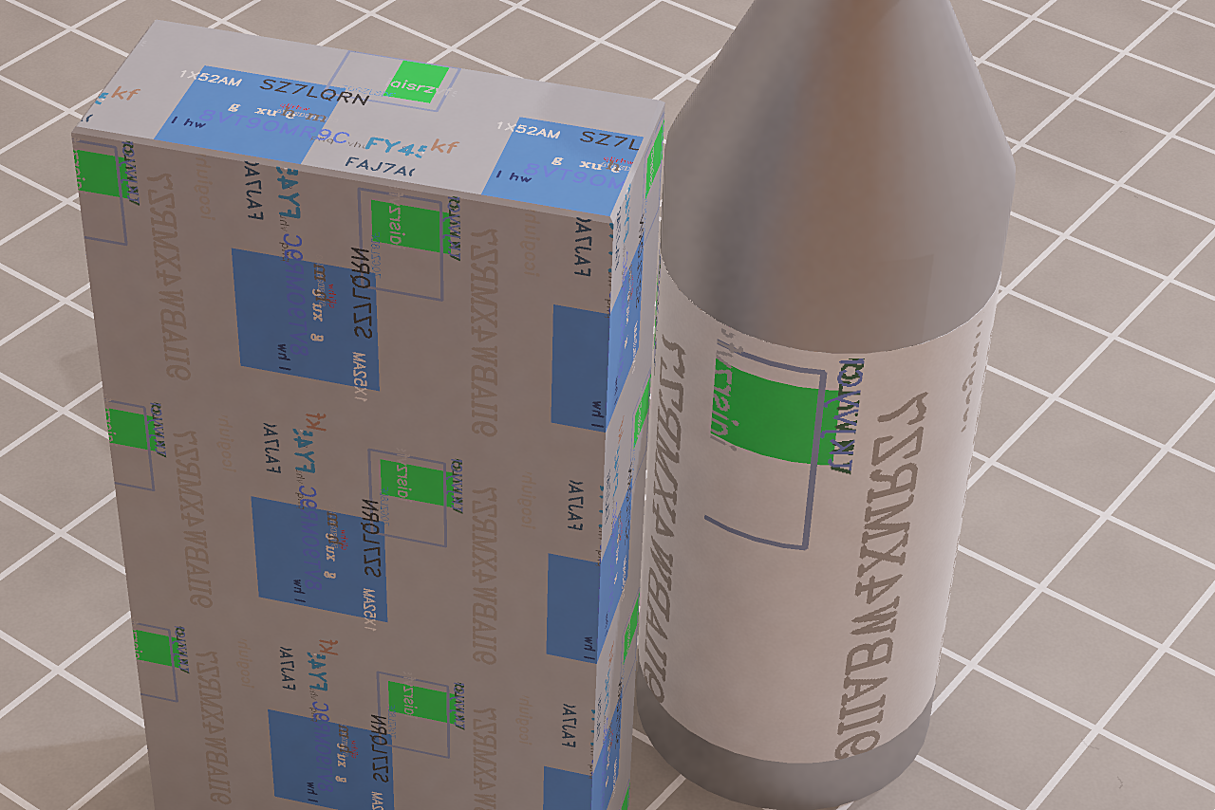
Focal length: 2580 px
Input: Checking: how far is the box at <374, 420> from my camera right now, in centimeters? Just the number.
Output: 44.5
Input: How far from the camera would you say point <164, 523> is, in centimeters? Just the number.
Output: 47.4
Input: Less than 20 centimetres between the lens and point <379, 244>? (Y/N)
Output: N
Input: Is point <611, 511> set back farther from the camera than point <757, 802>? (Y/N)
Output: N
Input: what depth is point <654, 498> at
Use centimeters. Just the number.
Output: 52.3
